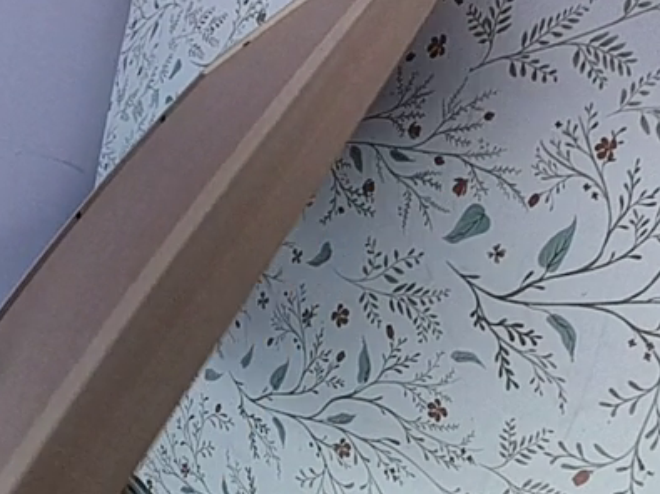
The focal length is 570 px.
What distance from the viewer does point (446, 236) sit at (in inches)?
13.71

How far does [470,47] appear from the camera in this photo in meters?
0.346

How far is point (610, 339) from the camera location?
266 millimetres

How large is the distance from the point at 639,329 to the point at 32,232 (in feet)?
2.746

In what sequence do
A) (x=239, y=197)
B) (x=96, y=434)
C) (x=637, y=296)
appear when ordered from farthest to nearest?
1. (x=637, y=296)
2. (x=239, y=197)
3. (x=96, y=434)

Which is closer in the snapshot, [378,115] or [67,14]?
[378,115]

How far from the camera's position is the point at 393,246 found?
0.379 m

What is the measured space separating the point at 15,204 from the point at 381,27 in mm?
774

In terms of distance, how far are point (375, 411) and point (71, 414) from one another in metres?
0.279

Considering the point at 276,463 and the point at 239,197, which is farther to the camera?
the point at 276,463

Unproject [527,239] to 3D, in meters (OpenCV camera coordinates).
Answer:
(0.111, -0.004, 0.307)

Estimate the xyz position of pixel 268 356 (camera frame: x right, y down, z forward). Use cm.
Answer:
(-5.0, 9.0, 46.2)

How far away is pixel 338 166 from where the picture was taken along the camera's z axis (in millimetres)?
426

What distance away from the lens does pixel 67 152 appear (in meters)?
0.835

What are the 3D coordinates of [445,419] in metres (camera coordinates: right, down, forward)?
(0.072, 0.105, 0.333)

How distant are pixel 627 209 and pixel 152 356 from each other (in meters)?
0.240

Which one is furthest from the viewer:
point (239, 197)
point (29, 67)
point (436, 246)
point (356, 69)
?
point (29, 67)

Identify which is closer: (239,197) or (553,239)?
(239,197)

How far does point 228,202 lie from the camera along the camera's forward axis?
15.2 cm

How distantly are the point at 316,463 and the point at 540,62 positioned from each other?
316 millimetres

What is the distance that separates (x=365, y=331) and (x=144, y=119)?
0.466 m

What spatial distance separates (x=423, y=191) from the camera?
36.5 centimetres

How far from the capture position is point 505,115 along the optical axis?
0.324 m
